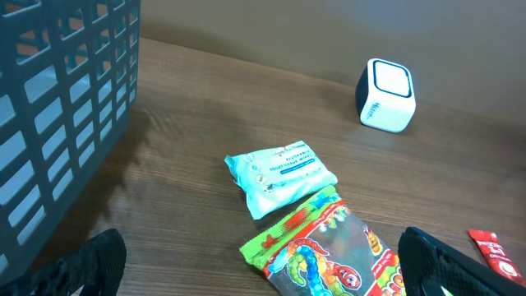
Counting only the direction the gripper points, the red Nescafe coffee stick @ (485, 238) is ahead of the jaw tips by 7.1 inches.
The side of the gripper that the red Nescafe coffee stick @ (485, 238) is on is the right.
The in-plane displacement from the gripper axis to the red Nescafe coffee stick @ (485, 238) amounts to 11.0 inches to the right and 6.9 inches down.
